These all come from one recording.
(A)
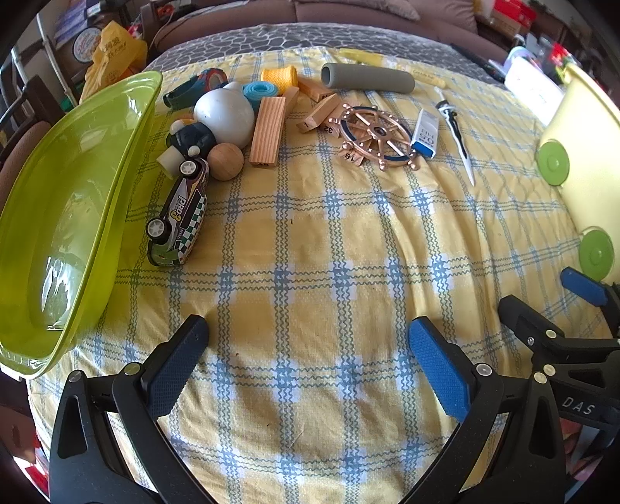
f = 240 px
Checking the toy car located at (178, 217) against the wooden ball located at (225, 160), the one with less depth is the toy car.
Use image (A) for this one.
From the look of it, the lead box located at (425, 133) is 16 cm from the camera.
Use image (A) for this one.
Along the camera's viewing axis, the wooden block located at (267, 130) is 14 cm out.
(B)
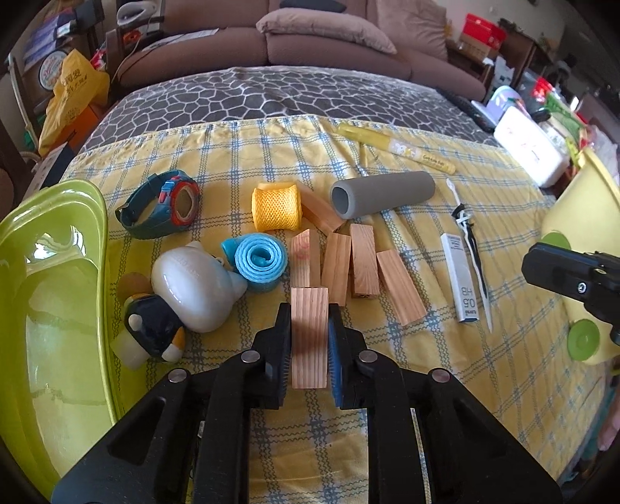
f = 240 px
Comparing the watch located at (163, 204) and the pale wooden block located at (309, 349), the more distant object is the watch.
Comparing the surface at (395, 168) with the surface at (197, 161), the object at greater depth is the surface at (395, 168).
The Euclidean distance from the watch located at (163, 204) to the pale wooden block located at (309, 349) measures 12 cm.
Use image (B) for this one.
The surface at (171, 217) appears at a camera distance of 13 cm.
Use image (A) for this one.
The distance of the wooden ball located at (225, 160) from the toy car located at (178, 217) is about 5 cm.
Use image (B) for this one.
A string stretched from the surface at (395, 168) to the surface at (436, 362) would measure 18 cm.
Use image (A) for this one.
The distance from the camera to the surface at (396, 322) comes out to 11 cm.
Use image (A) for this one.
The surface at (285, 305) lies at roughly 11 cm from the camera.
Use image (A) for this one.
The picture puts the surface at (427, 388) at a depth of 9 cm.
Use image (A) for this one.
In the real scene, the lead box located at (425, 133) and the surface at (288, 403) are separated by 20 cm, point to point.
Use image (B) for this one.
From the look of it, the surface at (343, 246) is 15 cm from the camera.
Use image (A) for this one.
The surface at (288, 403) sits 9 cm from the camera.
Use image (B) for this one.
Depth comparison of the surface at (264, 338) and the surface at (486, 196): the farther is the surface at (486, 196).
